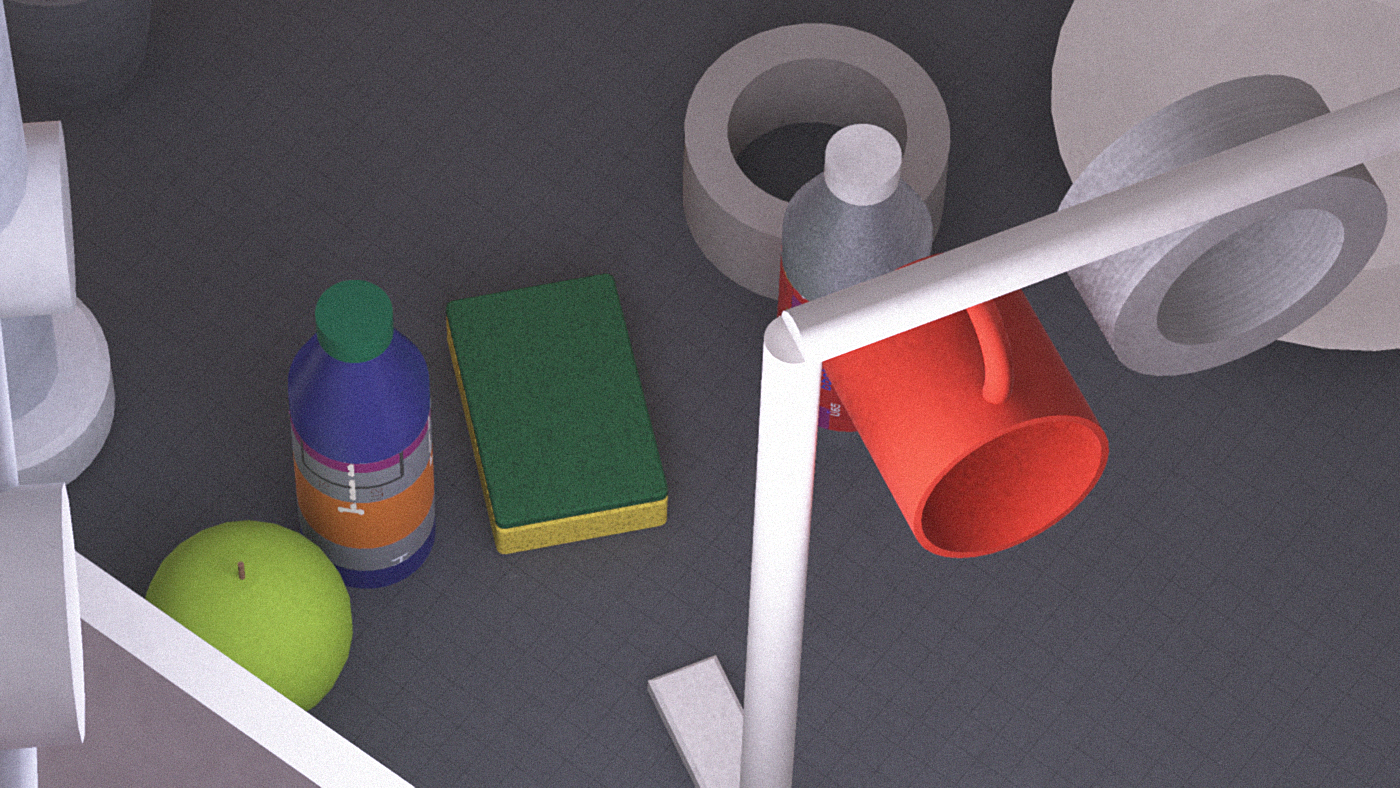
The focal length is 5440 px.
What's the camera's distance to pixel [1111, 120]? Tell me briefly. That's 7.7 feet.
Depth of the mug at [974, 425] from the viewer? Tell me briefly. The mug at [974, 425] sits about 6.2 feet away.
Give me the depth of the sponge at [556, 413]. Tell me briefly. It's about 7.4 feet away.
Estimate depth: pixel [43, 76]. Tell me briefly. The camera is 7.6 feet from pixel [43, 76].
need distance the sponge at [556, 413] to pixel [1338, 95]
Tell me briefly. Somewhere around 1.3 feet.
10 feet — is the bottle at [363, 439] closer than that to the camera? Yes
Pick the nearer of pixel [1386, 110] and pixel [938, 154]. Tell me briefly. Pixel [1386, 110] is nearer.
how far the mug at [974, 425] from pixel [1111, 120]
Tell me briefly. It comes to 1.6 feet.
